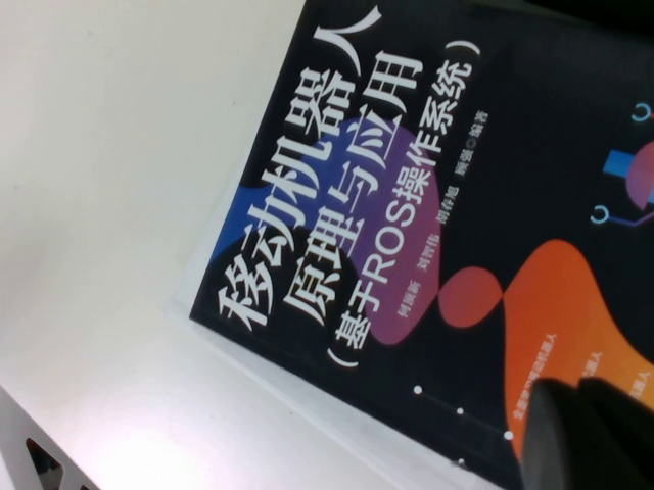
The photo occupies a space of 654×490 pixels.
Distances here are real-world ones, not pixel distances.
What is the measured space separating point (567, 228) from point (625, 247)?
0.02 meters

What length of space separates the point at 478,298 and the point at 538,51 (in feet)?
0.33

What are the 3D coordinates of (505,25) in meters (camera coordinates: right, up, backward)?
(0.075, 0.096, -0.256)

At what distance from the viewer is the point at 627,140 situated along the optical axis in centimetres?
23.0

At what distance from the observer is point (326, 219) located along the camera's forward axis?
0.925 feet

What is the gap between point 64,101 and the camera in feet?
1.41

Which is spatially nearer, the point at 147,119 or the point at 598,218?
the point at 598,218

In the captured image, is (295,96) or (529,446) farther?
(295,96)

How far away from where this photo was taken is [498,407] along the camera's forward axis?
239mm

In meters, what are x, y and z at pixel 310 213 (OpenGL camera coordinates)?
(-0.006, 0.021, -0.286)

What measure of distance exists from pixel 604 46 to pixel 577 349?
11.5cm

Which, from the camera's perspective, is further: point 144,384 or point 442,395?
point 144,384

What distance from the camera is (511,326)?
0.24 meters

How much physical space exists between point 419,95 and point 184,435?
0.23 m

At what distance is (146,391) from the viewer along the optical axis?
38.0 centimetres

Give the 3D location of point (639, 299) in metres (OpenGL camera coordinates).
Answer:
(0.113, -0.014, -0.223)

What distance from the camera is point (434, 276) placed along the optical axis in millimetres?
256

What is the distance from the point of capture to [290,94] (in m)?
0.30

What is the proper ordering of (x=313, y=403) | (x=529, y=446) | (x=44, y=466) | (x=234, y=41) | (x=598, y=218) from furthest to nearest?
(x=44, y=466), (x=234, y=41), (x=313, y=403), (x=598, y=218), (x=529, y=446)

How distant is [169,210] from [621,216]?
0.834 feet

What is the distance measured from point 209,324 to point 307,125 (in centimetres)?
10.7

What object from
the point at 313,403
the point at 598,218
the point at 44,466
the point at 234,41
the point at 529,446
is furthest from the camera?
the point at 44,466

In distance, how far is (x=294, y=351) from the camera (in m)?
0.28
